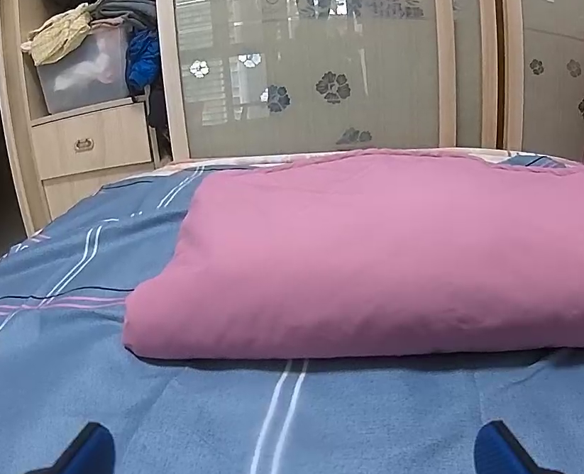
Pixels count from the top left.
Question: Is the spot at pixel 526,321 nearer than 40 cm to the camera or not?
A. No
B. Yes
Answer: B

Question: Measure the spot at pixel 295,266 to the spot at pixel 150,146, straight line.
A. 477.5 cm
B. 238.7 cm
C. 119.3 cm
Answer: C

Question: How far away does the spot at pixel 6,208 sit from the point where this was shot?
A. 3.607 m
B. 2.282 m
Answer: B

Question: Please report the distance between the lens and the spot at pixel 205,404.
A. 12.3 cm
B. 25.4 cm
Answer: B

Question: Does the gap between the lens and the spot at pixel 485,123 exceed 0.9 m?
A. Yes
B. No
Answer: A

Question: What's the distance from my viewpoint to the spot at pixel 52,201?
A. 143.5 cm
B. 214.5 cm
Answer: A

